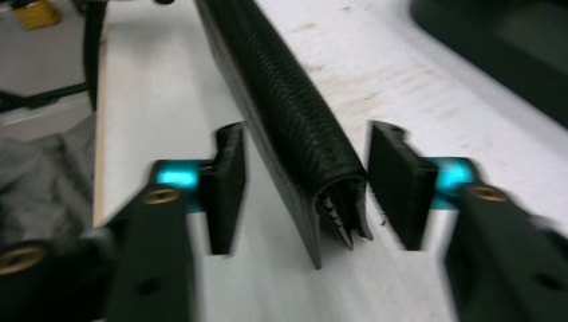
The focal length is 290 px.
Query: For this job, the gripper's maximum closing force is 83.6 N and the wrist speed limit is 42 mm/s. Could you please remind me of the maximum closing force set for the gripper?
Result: The maximum closing force is 83.6 N.
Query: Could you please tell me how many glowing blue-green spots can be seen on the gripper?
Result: Two spots
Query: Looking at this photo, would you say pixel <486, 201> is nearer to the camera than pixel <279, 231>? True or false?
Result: True
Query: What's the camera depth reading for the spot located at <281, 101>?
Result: 111 millimetres
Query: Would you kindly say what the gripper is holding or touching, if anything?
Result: The gripper's fingers are on either side of a black, textured strip, though it isn't clear whether they are touching it.
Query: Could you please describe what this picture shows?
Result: A black, textured strip with a folded, channel-like end stands on a pale surface between two dark gripper fingers, with grey fabric at the left edge.
